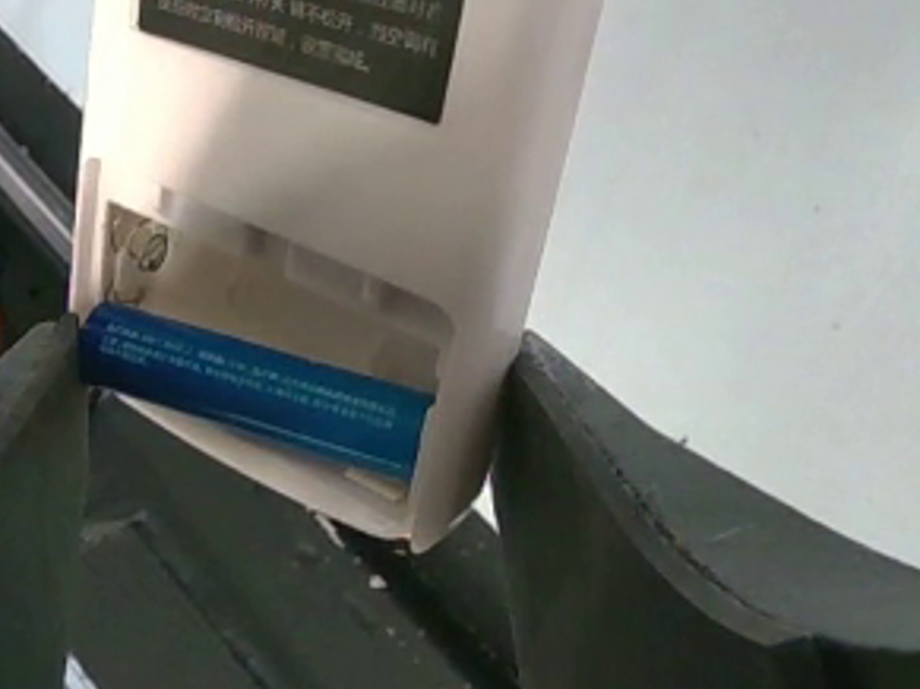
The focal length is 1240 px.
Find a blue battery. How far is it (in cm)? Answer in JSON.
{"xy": [308, 406], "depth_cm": 12.8}
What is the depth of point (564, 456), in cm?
10.6
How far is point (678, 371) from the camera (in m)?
0.368
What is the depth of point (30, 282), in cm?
50.8
